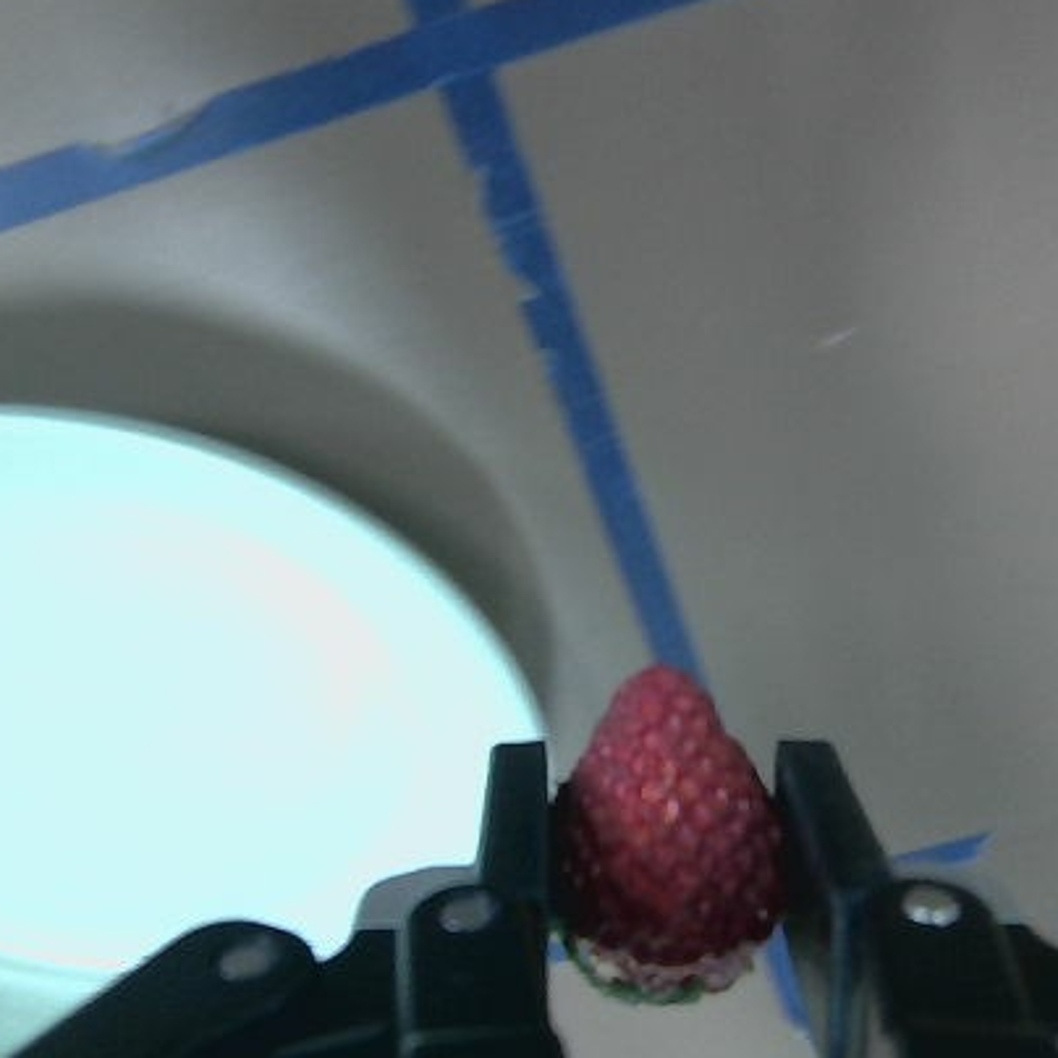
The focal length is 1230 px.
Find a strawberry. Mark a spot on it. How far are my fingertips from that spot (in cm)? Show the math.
Where the fingertips would meet: at (665, 809), depth ≈ 15.9 cm
Strawberry: at (669, 834), depth ≈ 13.2 cm
Ahead = object depth - fingertip depth = 13.2 - 15.9 = -2.7 cm
Right of the fingertips ≈ -0.2 cm
Down from the fingertips ≈ -0.4 cm
Straight-line distance = √(ahead² + right² + down²) = √((-2.7)² + (-0.2)² + (-0.4)²) = 2.7 cm
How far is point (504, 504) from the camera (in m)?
0.25
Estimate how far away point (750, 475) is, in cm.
24.9
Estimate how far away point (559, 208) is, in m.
0.21
